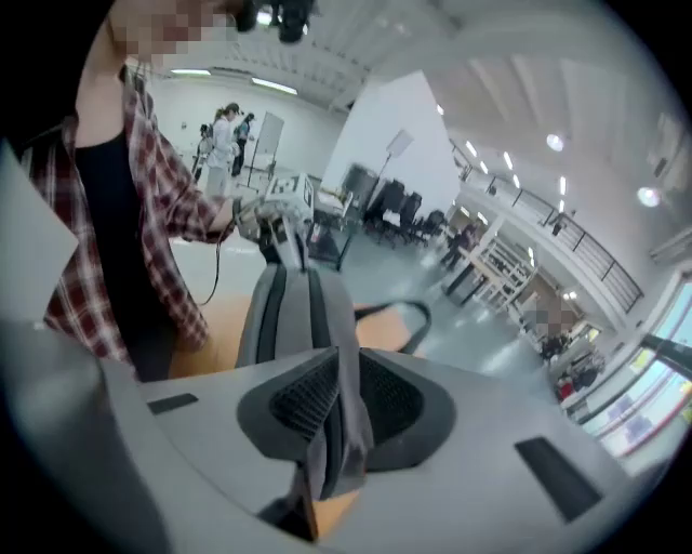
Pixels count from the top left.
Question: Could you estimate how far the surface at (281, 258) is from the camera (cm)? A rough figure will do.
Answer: 25

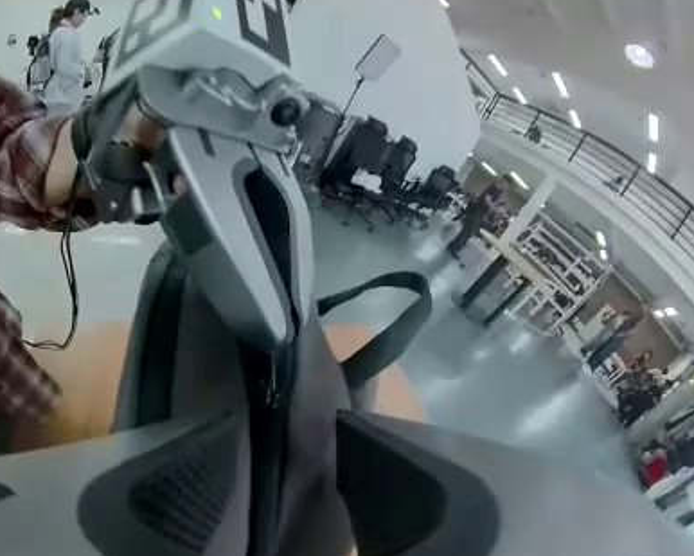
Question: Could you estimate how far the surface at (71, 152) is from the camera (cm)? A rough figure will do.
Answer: 12

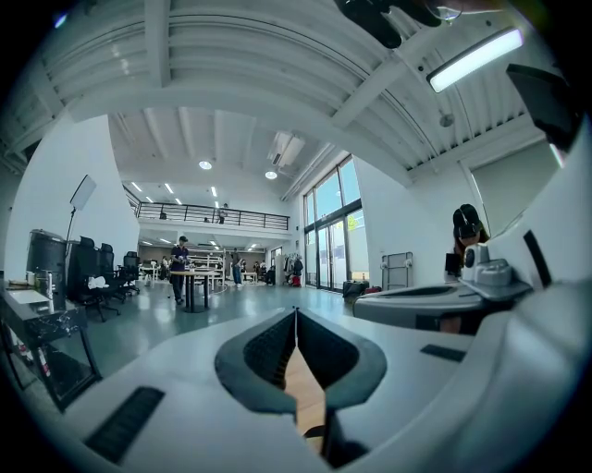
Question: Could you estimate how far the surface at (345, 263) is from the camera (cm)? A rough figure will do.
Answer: 423

